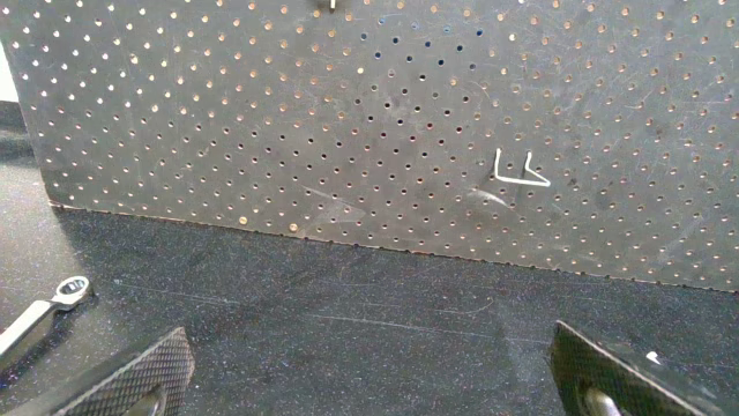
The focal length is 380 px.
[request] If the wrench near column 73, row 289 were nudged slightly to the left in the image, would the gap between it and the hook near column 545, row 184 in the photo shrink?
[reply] no
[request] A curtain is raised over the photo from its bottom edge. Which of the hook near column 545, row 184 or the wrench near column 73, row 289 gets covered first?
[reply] the wrench
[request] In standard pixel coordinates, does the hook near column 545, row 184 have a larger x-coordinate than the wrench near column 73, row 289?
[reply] yes
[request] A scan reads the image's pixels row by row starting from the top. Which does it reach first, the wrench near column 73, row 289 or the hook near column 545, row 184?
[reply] the hook
